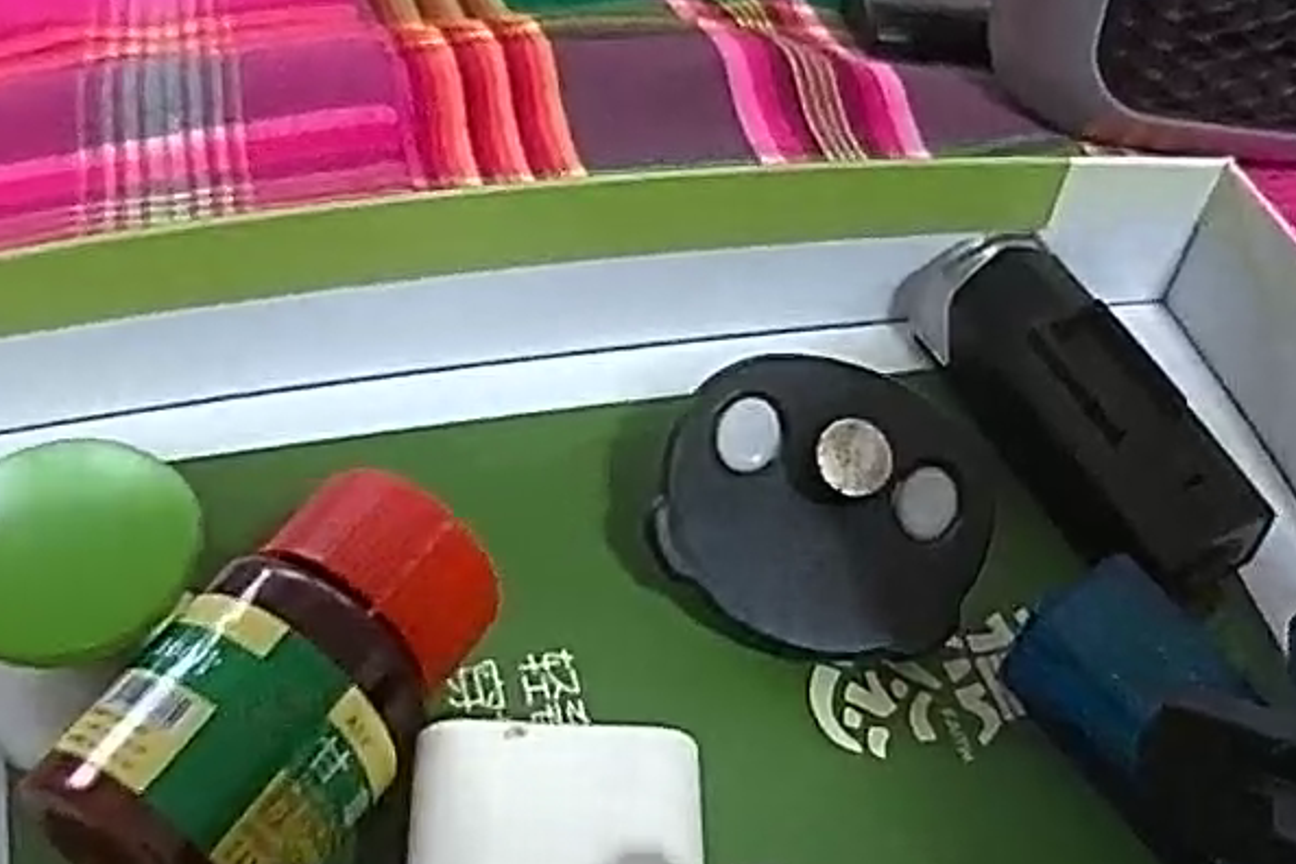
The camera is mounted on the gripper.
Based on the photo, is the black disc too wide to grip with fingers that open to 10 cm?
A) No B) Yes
A)
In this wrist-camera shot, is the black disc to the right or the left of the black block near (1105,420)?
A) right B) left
B)
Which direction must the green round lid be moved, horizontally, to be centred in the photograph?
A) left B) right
B)
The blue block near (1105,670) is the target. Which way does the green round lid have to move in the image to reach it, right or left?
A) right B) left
A)
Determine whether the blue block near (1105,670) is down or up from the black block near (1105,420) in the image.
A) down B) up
A)
